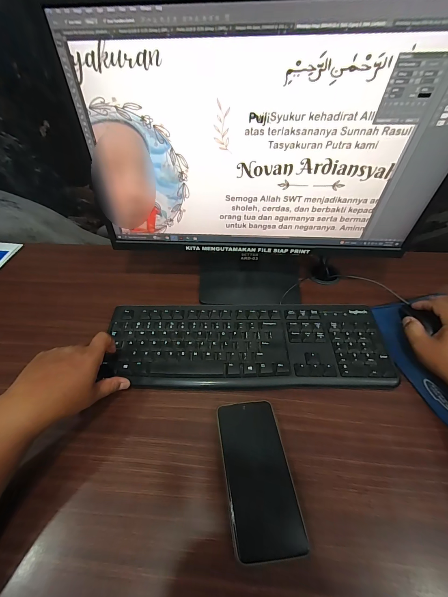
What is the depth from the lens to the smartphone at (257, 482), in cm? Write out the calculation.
Edge pixels: (249, 402), (273, 561)
Actual size across the view ≈ 19.2 cm
Apparent size = sqrt((273 - 249)^2 + (561 - 402)^2) = 161 px
Focal length ≈ 260 px
Depth = focal length * actual size / apparent size = 260 * 19.2 / 161 = 31.0 cm
